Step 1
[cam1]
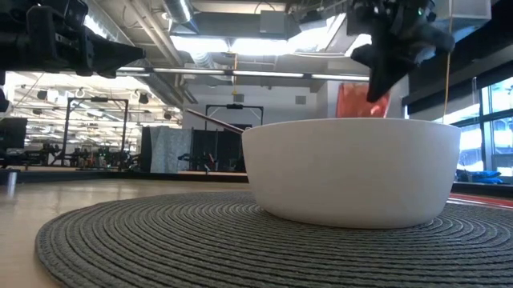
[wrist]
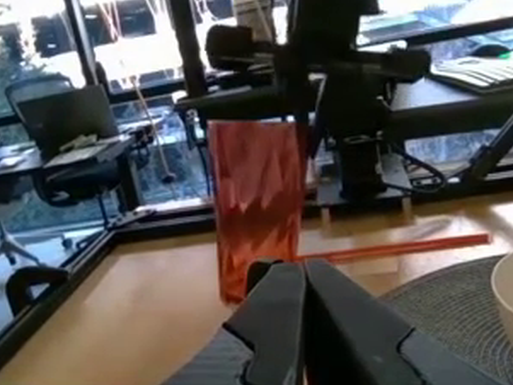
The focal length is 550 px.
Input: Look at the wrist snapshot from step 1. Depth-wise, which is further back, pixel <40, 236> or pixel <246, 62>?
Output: pixel <40, 236>
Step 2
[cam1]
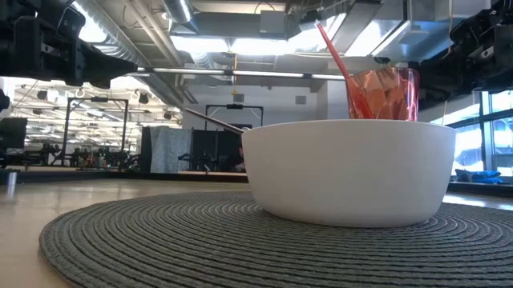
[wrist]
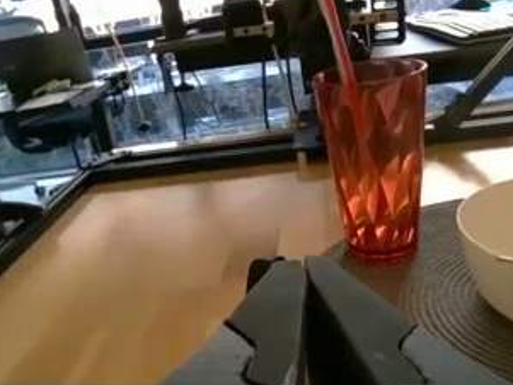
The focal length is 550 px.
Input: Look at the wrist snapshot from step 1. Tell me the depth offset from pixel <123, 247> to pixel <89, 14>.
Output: 2.56 metres
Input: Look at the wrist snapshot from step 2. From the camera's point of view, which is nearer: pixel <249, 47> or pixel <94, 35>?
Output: pixel <249, 47>
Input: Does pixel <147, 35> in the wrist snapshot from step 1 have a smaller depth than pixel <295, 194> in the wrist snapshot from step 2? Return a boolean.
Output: false
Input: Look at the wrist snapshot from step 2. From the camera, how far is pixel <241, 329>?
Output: 0.07 metres
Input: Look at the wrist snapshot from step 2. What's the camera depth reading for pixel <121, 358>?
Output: 0.42 metres
